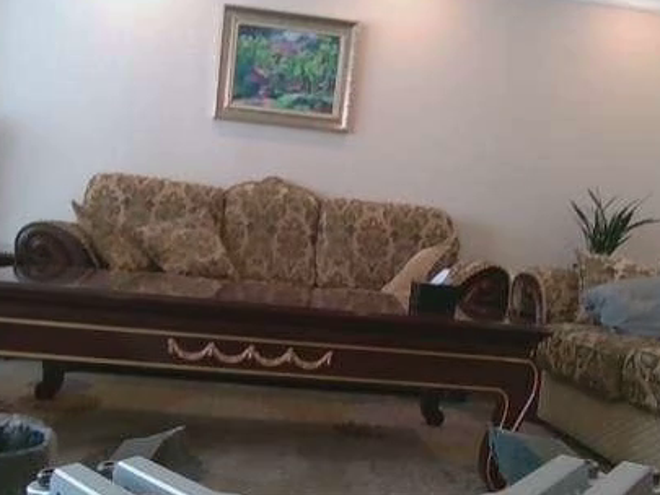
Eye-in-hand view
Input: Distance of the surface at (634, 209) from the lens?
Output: Roughly 3.73m
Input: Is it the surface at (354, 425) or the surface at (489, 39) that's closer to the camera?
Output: The surface at (354, 425)
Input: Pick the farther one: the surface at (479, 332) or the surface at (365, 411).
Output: The surface at (365, 411)
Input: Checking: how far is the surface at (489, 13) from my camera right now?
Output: Roughly 3.95m
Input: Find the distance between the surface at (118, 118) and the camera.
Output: Roughly 3.70m
